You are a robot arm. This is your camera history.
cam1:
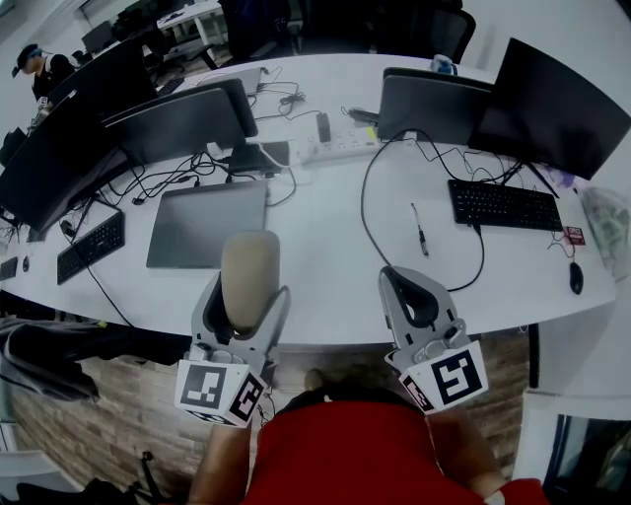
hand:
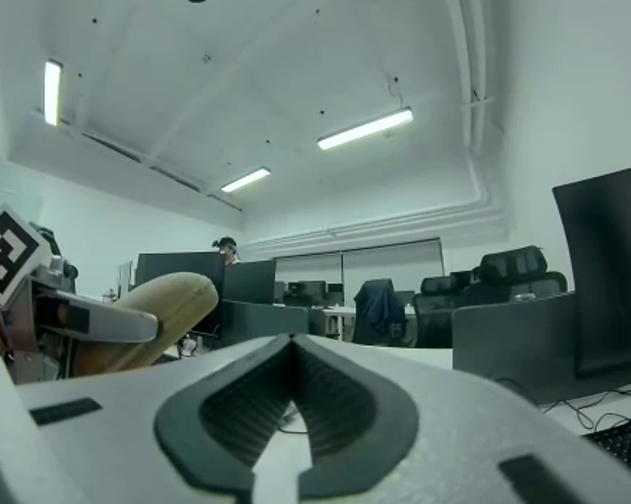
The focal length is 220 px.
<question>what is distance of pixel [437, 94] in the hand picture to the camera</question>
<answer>214 cm</answer>
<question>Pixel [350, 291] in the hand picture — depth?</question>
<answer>391 cm</answer>
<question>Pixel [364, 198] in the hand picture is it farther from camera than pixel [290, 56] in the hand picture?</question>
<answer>yes</answer>
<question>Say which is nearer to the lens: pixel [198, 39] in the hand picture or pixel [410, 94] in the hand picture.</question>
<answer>pixel [198, 39] in the hand picture</answer>
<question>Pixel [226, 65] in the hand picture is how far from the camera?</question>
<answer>173 cm</answer>
